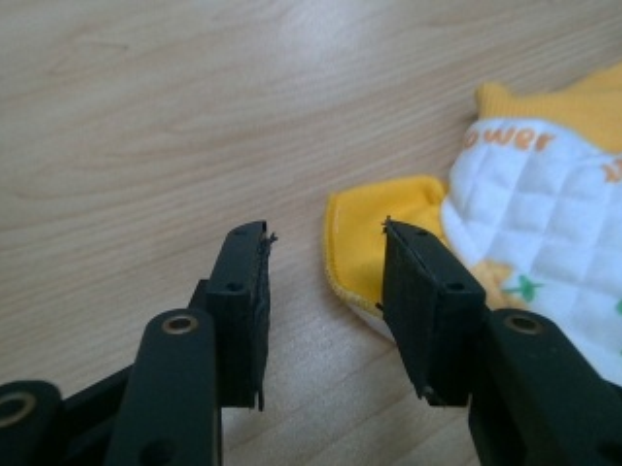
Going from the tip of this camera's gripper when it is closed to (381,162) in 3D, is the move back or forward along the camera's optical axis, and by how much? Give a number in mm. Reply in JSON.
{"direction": "forward", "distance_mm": 31}

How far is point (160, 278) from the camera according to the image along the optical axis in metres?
0.121

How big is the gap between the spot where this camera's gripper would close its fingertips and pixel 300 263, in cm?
1.3

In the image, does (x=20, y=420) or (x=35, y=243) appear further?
(x=35, y=243)

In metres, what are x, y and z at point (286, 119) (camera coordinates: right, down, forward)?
(-0.009, -0.041, 0.152)

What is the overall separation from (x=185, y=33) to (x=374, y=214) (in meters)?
0.121

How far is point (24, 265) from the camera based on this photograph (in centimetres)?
12.1

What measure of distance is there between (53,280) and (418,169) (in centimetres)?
12.0

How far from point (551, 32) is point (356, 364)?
0.161 m

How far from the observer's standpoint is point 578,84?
150 mm

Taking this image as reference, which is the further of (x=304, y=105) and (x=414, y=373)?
(x=304, y=105)

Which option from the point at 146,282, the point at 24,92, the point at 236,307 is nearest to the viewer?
the point at 236,307

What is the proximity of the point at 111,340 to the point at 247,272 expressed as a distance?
6.1cm

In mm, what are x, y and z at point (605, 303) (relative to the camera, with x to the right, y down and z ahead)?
(68, 16, 102)

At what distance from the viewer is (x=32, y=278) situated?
119mm

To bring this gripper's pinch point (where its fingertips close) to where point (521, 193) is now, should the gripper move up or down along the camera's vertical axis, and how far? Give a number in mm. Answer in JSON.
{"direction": "up", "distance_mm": 18}

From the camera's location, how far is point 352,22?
0.585 feet

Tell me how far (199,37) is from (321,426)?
0.499 feet

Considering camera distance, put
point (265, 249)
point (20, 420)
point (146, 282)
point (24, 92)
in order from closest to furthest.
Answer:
point (20, 420) → point (265, 249) → point (146, 282) → point (24, 92)

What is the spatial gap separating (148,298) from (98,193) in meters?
0.042

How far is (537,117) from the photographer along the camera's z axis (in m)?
0.128

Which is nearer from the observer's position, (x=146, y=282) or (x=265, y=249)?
(x=265, y=249)

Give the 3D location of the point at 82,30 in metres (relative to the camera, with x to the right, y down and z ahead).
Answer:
(-0.096, -0.086, 0.171)

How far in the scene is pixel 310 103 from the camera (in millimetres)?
156

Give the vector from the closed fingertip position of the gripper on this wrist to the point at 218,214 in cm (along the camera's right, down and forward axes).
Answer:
(-3.2, -1.3, 1.8)

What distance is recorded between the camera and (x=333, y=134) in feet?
0.489

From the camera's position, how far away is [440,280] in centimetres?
7.3
